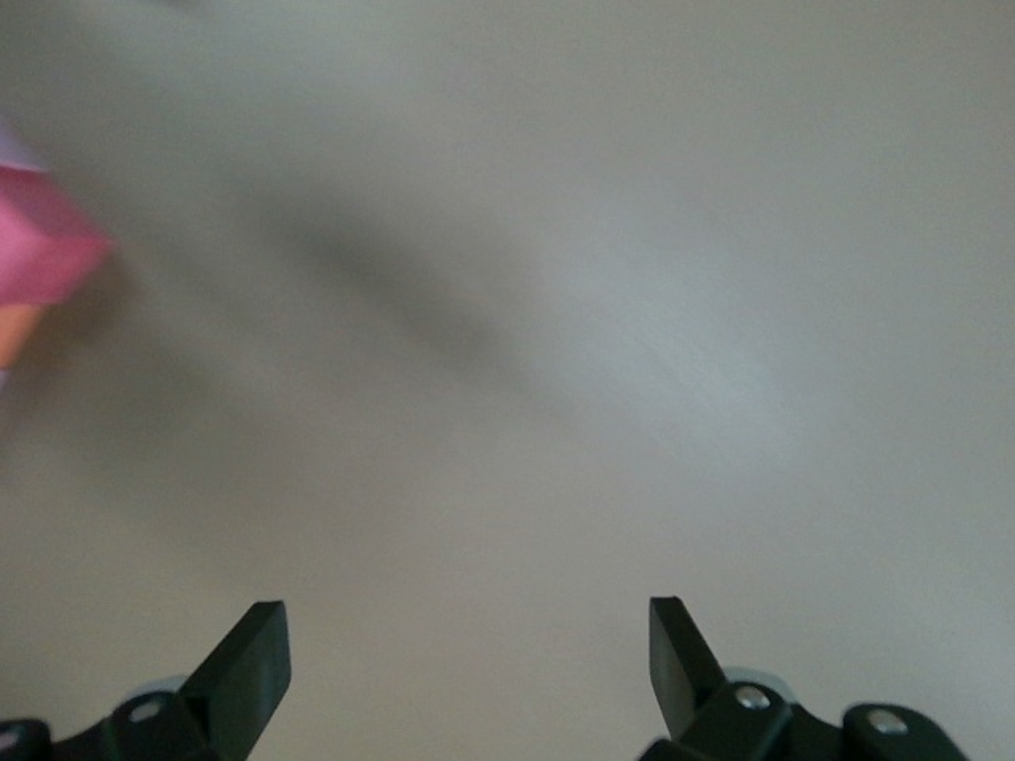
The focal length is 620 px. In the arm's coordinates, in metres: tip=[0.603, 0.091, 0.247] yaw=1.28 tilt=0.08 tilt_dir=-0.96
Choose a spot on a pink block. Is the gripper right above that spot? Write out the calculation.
Pink block: pixel (51, 246)
Spot straight below the gripper: (508, 406)
Gap right in the image ≈ -0.273 m
Gap up in the image ≈ 0.108 m
Image right, in the arm's axes = (cos(yaw), sin(yaw)) = (cos(1.28), sin(1.28)) = (0.287, 0.958)
Image up, in the arm's axes = (-sin(yaw), cos(yaw)) = (-0.958, 0.287)
Move = gap right * image right + gap up * image up = -0.273 * (0.287, 0.958) + 0.108 * (-0.958, 0.287) = (-0.182, -0.231) m
New position = tip + move = (0.603, 0.091) + (-0.182, -0.231) = (0.421, -0.140) m
Length of the move = sqrt((-0.182)^2 + (-0.231)^2) = 0.294 m
Lined up (within 0.02 m)? 0.294 >= 0.02, so no
